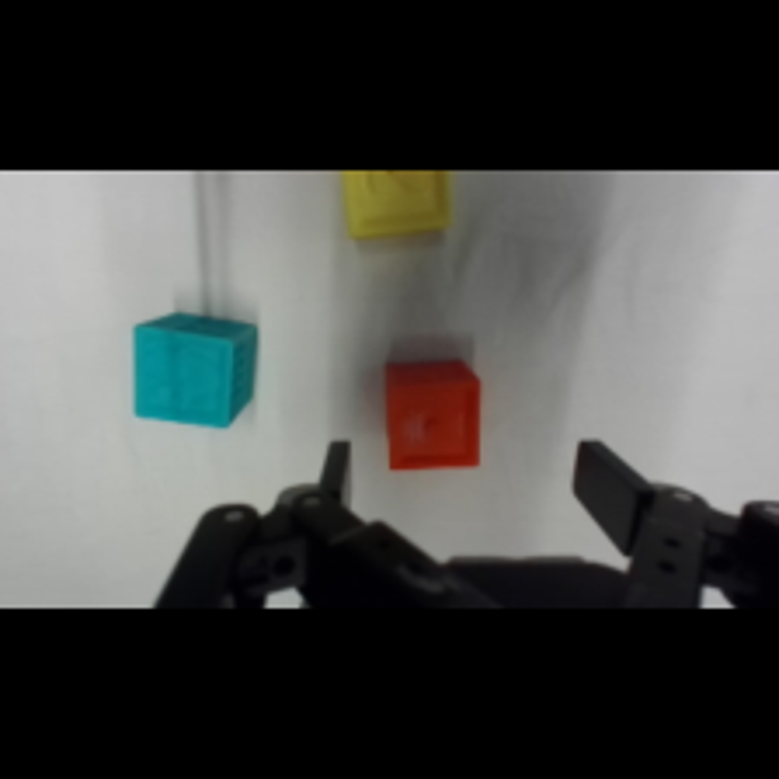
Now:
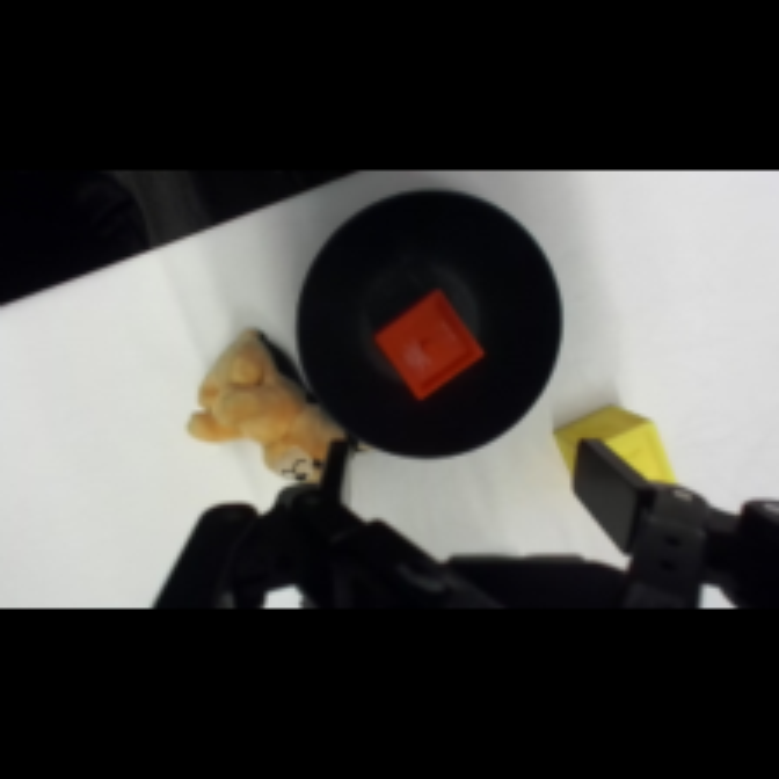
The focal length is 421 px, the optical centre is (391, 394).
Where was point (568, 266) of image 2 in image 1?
out of view
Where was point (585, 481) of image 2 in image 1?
on the gripper
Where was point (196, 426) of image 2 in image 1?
out of view
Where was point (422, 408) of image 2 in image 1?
out of view
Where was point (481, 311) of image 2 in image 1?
out of view
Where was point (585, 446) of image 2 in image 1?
on the gripper
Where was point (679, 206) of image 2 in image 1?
out of view
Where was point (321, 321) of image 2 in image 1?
out of view
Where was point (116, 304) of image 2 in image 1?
out of view
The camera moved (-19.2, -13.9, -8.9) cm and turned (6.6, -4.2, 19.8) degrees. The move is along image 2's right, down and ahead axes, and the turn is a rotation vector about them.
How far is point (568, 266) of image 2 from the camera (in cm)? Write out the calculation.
Same point in image 1: out of view, so can't triangulate
Depth by eye: about 33.4 cm
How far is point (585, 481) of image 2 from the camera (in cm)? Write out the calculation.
Same point in image 1: it moves with the camera, so can't triangulate
Depth by eye: about 14.5 cm
